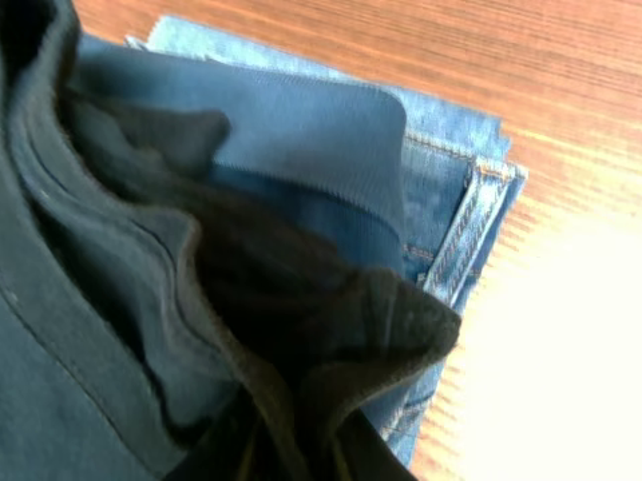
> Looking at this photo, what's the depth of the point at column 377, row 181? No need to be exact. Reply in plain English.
The camera is separated from the point at column 377, row 181 by 12 cm.
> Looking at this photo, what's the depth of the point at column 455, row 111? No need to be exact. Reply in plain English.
The camera is separated from the point at column 455, row 111 by 18 cm.
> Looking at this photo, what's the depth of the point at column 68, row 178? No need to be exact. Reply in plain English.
The camera is separated from the point at column 68, row 178 by 11 cm.
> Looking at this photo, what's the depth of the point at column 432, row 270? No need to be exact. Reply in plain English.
The camera is separated from the point at column 432, row 270 by 14 cm.
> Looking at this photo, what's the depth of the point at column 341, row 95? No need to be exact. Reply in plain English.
The camera is separated from the point at column 341, row 95 by 13 cm.
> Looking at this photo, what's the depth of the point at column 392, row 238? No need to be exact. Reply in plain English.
The camera is separated from the point at column 392, row 238 by 12 cm.
